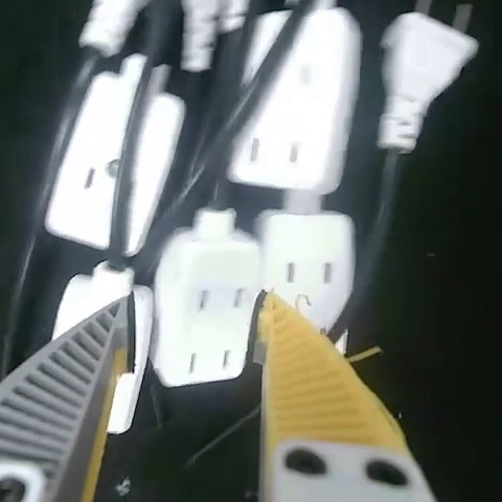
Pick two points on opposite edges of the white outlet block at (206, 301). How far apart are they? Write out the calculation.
Actual size ≈ 5.2 cm
Endpoints: (203, 381), (211, 208)
Apparent size = √((211 - 203)² + (381 - 208)²) = 173 px
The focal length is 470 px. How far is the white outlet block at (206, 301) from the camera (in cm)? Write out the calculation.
Depth = focal length × actual size / apparent size = 470 × 5.2 / 173 = 14.1 cm
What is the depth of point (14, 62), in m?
0.15
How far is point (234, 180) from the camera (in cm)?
14.5
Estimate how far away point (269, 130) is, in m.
0.14
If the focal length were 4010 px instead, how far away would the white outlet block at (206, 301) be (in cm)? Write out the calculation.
Depth = focal length × actual size / apparent size = 4010 × 5.2 / 173 = 120.5 cm
